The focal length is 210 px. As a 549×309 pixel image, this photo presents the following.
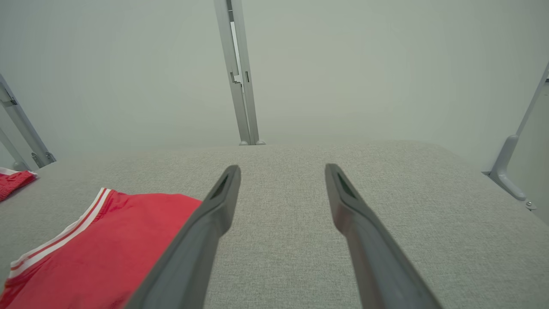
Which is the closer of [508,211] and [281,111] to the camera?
[508,211]

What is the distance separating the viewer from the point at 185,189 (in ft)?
1.232

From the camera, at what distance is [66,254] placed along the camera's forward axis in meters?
0.242

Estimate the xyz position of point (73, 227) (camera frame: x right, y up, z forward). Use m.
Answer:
(-0.273, -0.101, 0.275)

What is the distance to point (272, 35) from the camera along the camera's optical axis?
658 millimetres

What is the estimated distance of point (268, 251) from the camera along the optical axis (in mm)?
259

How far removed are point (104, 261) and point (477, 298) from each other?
1.281ft

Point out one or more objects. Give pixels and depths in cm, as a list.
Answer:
- garment (99, 253): 24.3 cm
- grey bracket (500, 166): 76.2 cm

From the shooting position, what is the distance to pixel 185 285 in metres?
0.057

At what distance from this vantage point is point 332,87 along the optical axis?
71.5cm

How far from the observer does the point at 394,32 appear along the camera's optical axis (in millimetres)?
622

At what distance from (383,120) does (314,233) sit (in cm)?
62.3

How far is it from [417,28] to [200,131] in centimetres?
80.4

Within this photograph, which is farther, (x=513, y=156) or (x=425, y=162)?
(x=513, y=156)

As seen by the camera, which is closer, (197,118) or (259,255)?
(259,255)

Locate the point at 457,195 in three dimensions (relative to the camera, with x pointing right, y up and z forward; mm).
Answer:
(279, -65, 316)

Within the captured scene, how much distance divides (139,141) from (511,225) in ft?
3.614

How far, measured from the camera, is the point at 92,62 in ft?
2.460
